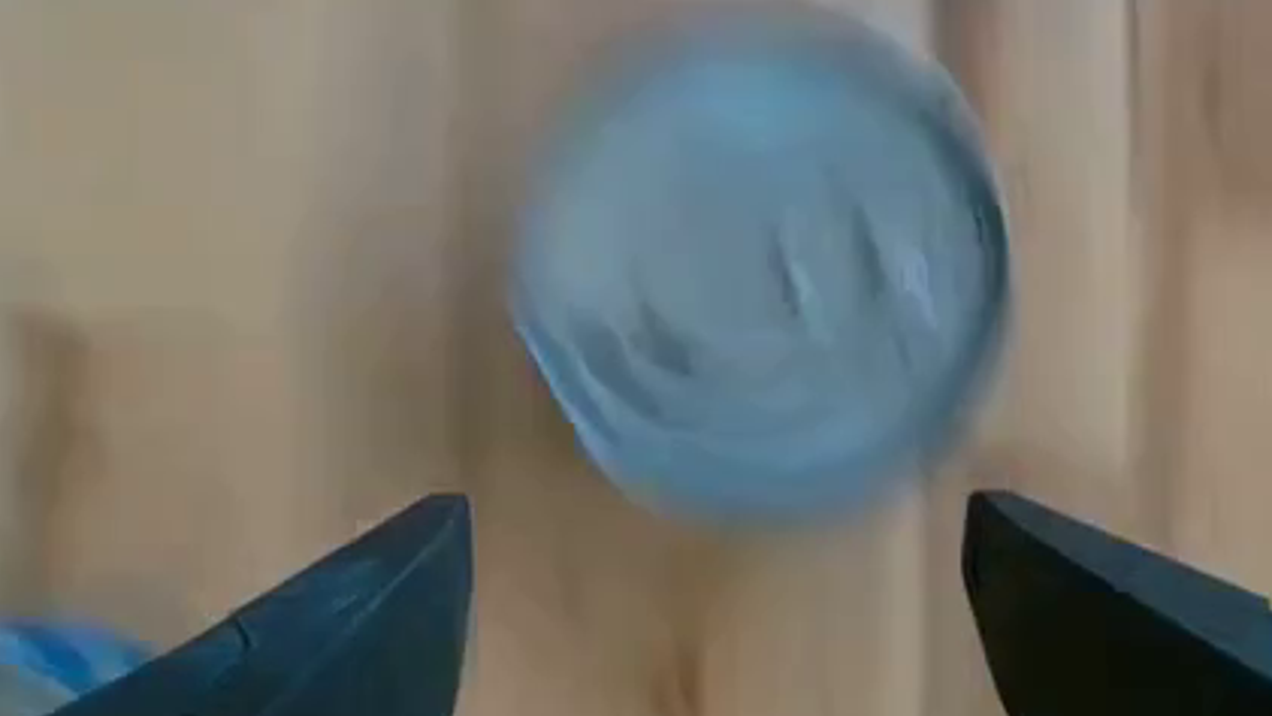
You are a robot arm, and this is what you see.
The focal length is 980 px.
<question>Please check if the teal-banded tin at column 765, row 288's width goes beyond 40 mm. True or false?</question>
<answer>true</answer>
<question>Please tell me the depth of the teal-banded tin at column 765, row 288 as seen from the camera. Report lengths in millimetres. No need to be exact.</question>
<answer>167</answer>
